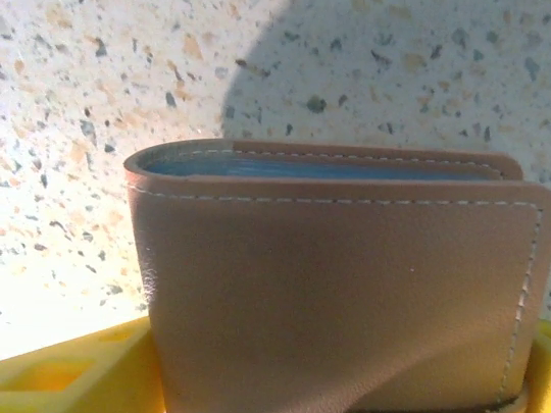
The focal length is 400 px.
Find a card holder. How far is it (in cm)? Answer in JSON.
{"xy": [334, 286], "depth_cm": 6.4}
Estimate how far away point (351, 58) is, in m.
0.078
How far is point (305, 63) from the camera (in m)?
0.079
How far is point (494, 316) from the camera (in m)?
0.066
